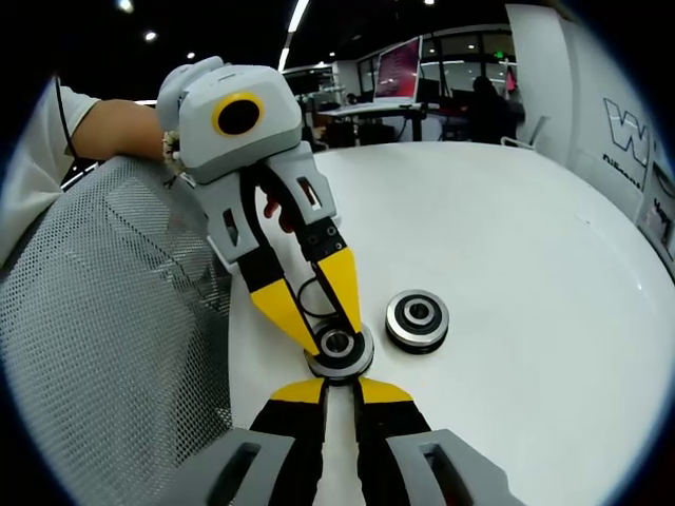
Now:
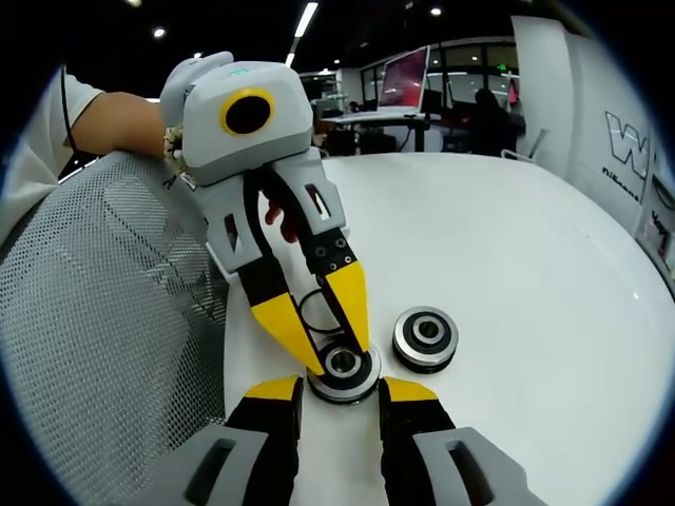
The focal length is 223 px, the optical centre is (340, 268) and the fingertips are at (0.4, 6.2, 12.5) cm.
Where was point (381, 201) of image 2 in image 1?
[375, 191]
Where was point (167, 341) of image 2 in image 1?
[174, 332]
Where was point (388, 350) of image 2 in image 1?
[381, 331]
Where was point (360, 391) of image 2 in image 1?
[353, 370]
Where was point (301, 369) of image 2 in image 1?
[298, 351]
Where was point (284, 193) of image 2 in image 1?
[279, 187]
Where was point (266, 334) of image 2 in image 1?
[264, 318]
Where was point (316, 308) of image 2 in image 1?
[314, 295]
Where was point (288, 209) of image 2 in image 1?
[284, 202]
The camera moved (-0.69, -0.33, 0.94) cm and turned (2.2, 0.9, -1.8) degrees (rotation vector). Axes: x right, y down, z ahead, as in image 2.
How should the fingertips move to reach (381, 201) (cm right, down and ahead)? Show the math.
In image 1: (375, 191)
Lens distortion: small
Without the rotation = (375, 191) rotated by (-2.2, -0.9, 1.8) degrees = (373, 202)
Disparity in x = 373 - 381 = -8 px, too small to triangulate
Estimated depth ≈ 30.3 cm
Right of the camera ≈ 5.8 cm
Down from the camera ≈ -9.4 cm
Offset = (right, down, depth) - fingertips = (5.8, -9.4, 30.3) - (0.4, 6.2, 12.5) = (5.4, -15.6, 17.8) cm
If I closed now, would that point be between the fingertips? no
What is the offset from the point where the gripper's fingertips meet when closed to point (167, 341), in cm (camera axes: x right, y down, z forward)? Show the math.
In image 1: (174, 332)
Lens distortion: too large to triangulate
Estimated depth ≈ 13.4 cm
Right of the camera ≈ -14.1 cm
Down from the camera ≈ 5.9 cm
Offset = (right, down, depth) - fingertips = (-14.1, 5.9, 13.4) - (0.4, 6.2, 12.5) = (-14.5, -0.3, 0.9) cm
If I closed now, would that point be between the fingertips? no
